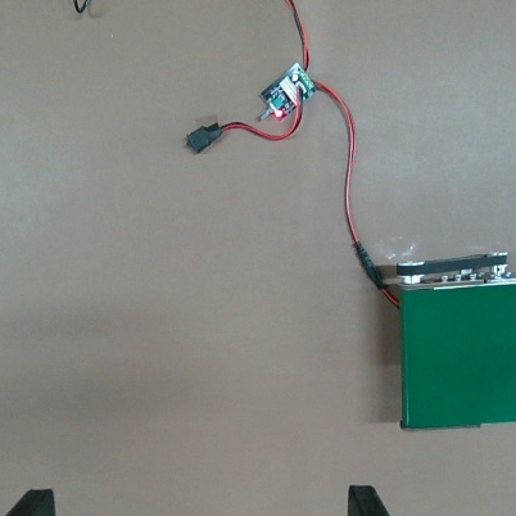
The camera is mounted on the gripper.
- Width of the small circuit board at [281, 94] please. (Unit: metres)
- Close to 0.035 m.
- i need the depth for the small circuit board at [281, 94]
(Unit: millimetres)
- Approximately 526 mm.
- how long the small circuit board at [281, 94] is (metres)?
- Estimated 0.060 m.
